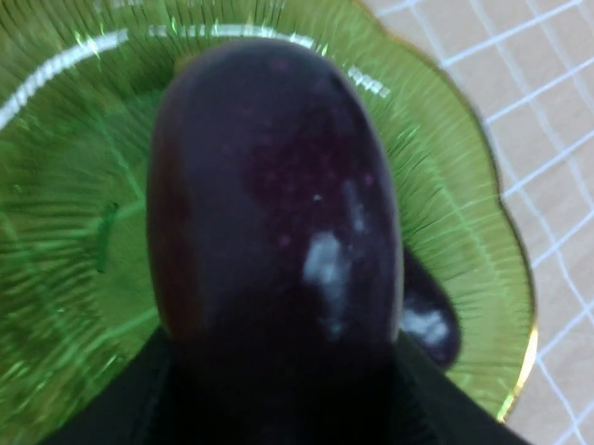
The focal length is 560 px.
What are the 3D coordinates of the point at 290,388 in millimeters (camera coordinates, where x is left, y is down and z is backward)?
(1, 28, -93)

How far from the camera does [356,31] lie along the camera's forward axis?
0.854 ft

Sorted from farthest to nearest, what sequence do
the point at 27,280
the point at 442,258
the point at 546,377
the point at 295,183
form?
1. the point at 546,377
2. the point at 442,258
3. the point at 27,280
4. the point at 295,183

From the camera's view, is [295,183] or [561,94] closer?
[295,183]

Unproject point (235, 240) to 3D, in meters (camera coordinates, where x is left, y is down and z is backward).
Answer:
(0.010, 0.003, -0.091)

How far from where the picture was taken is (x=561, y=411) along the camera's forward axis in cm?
32.2

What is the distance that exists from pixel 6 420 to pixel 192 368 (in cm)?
11.9

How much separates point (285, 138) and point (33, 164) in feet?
0.491

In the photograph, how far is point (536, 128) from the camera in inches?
15.48

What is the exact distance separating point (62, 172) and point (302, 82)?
0.492 feet

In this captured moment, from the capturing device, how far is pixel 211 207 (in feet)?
0.303

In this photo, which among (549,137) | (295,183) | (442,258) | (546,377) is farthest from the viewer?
(549,137)

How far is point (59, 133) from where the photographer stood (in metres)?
0.216

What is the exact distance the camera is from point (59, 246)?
0.211 meters

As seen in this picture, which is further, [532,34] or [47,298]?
[532,34]

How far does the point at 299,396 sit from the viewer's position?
0.307 feet

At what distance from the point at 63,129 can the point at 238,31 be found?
0.088 m

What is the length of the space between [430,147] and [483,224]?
0.144 ft

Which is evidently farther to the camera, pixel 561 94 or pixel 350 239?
pixel 561 94

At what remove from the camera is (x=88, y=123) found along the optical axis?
0.224m

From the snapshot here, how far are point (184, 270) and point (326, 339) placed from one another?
0.087ft

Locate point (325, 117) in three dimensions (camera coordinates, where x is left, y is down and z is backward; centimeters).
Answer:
(-0.5, -1.8, -9.8)

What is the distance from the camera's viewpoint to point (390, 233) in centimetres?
10.1
